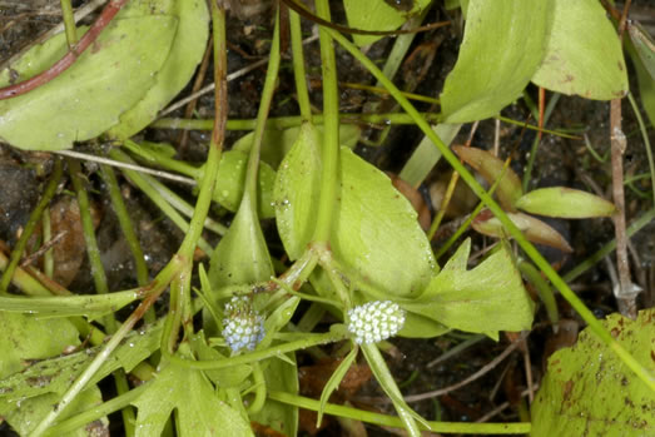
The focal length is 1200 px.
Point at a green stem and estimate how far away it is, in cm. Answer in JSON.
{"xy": [99, 276], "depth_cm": 17.3}
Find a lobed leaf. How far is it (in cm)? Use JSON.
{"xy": [476, 296], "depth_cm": 15.1}
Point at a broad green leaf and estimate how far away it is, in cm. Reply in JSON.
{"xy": [355, 218], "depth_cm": 15.9}
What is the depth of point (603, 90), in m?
0.168
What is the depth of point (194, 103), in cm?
18.1
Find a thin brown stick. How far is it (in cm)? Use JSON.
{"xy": [472, 376], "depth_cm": 18.9}
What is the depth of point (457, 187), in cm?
18.7
